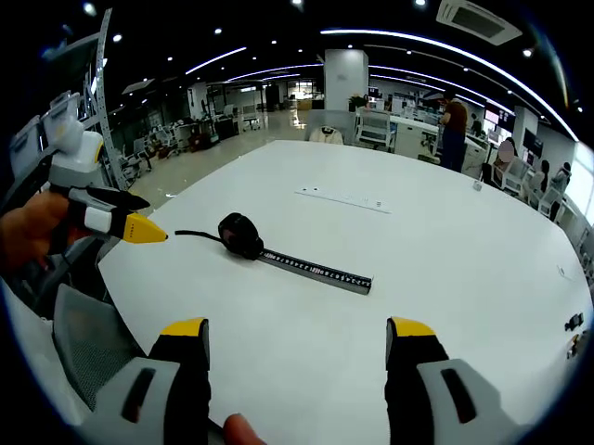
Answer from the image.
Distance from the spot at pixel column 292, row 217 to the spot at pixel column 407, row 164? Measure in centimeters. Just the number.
66
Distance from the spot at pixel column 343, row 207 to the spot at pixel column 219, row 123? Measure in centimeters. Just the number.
510
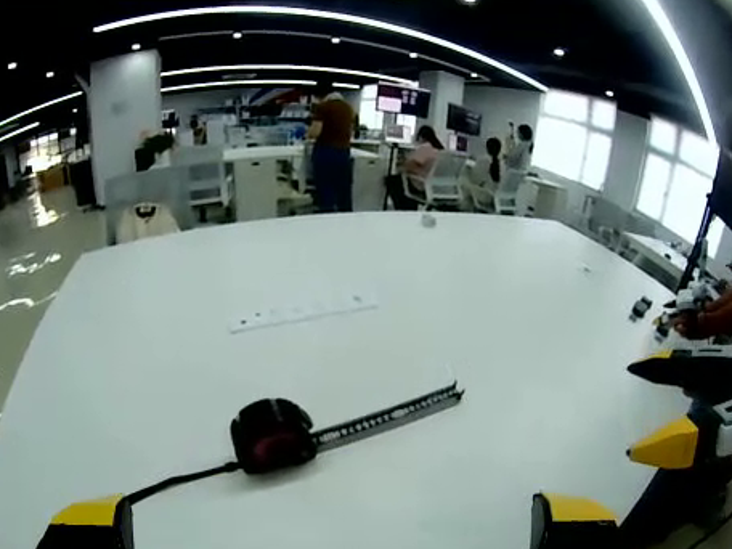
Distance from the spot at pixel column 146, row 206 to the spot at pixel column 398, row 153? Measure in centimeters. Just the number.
286
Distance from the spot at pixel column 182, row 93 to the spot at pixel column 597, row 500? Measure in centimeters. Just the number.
756
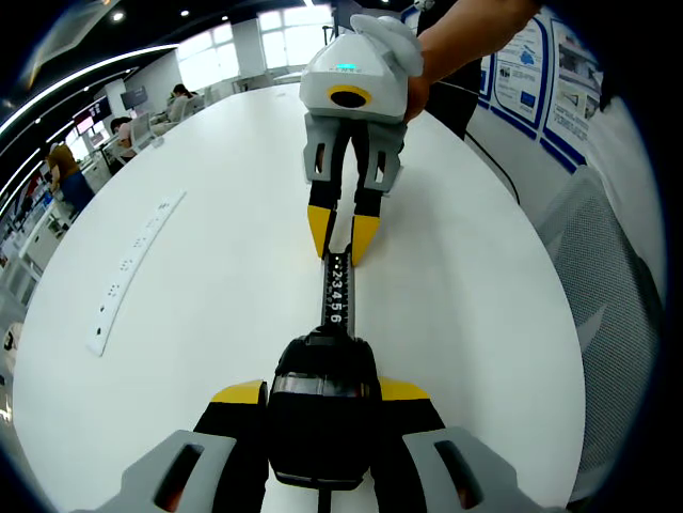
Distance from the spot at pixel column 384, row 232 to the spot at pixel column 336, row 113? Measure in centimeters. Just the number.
13
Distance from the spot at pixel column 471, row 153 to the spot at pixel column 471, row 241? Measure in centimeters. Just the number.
31
